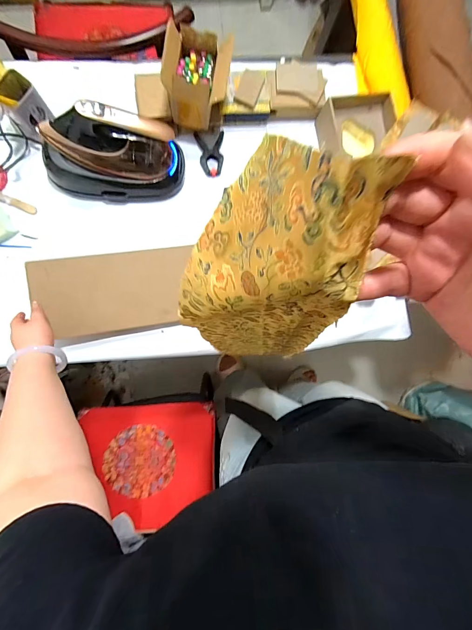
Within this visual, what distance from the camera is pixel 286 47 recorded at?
1711 millimetres

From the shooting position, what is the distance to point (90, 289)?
660mm

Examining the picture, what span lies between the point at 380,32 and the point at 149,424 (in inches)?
50.66

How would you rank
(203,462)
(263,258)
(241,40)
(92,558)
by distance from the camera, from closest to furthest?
(263,258)
(92,558)
(203,462)
(241,40)

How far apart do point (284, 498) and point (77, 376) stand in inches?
55.47

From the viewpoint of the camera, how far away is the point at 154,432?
99.3 centimetres

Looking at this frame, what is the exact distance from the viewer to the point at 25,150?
2.326 ft

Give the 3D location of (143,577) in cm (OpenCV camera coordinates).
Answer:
(-6.0, 16.8, 19.8)

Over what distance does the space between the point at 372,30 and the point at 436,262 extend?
0.98 m

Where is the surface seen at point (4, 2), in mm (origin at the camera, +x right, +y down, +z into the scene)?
(-1067, -1440, 1422)

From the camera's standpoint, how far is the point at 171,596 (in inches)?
7.01

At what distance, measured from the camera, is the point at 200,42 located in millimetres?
630

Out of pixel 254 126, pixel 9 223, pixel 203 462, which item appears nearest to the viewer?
pixel 9 223

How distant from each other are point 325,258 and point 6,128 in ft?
2.96

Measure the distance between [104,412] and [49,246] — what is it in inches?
21.90

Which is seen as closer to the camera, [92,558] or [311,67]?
[92,558]

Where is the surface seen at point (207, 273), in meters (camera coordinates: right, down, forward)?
(-0.019, -0.028, 0.211)

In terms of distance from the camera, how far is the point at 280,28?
65.20 inches

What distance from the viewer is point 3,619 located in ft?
0.64

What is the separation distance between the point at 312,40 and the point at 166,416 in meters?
1.74

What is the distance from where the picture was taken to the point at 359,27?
813 mm

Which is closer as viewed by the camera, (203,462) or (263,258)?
(263,258)

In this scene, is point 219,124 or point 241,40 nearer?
point 219,124
